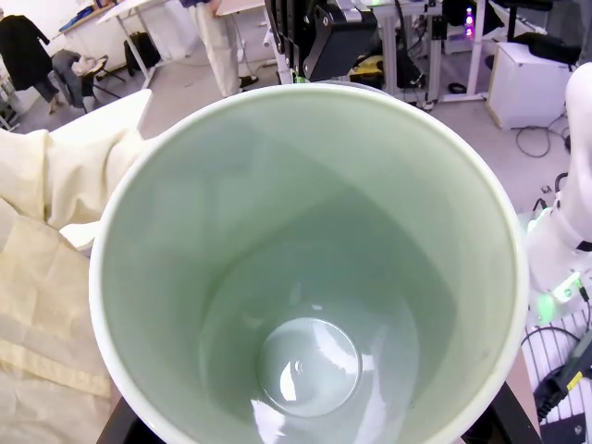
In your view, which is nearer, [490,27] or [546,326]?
[546,326]

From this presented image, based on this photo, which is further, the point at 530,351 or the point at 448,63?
the point at 448,63

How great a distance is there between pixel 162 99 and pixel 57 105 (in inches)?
87.19

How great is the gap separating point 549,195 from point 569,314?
4.322ft

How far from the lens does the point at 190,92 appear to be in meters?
2.661

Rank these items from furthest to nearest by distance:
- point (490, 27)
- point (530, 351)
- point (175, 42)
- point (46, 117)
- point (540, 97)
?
1. point (46, 117)
2. point (175, 42)
3. point (490, 27)
4. point (540, 97)
5. point (530, 351)

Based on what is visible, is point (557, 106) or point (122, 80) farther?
point (122, 80)

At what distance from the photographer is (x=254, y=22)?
3.269m

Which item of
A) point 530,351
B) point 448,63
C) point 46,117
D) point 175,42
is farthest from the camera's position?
point 46,117

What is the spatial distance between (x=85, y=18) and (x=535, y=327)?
4.356m

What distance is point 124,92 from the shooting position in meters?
3.020

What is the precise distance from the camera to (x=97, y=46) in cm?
305.3

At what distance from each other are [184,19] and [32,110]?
9.910 feet

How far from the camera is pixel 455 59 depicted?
2.235 meters

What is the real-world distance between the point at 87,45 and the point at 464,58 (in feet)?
13.028

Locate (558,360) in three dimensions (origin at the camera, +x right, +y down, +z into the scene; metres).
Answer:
(0.480, 0.242, 0.443)

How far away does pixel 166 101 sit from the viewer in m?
2.667

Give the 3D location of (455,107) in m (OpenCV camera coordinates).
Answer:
(1.038, -0.778, 1.911)

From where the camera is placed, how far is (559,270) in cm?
45.4

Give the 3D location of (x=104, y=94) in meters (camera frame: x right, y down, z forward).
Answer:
(-2.109, -1.474, 3.103)

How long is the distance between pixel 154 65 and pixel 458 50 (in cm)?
308.0

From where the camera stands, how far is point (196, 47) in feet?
10.697

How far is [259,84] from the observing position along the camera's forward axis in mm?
2436
